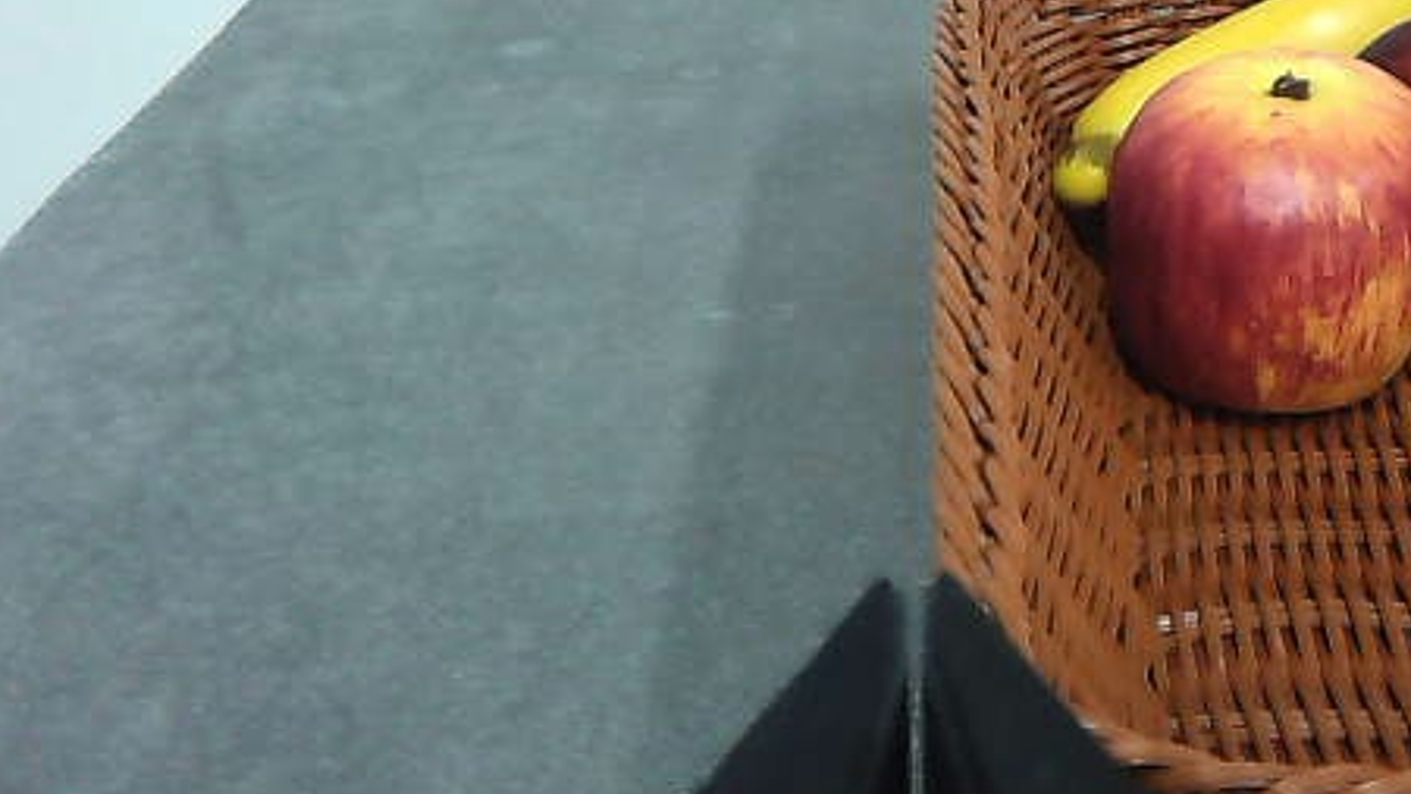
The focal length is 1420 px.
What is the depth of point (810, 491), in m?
0.31
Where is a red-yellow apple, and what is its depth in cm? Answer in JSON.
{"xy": [1280, 180], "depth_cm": 27.0}
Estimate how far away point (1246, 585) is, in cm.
26.8
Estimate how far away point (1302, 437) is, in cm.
30.0
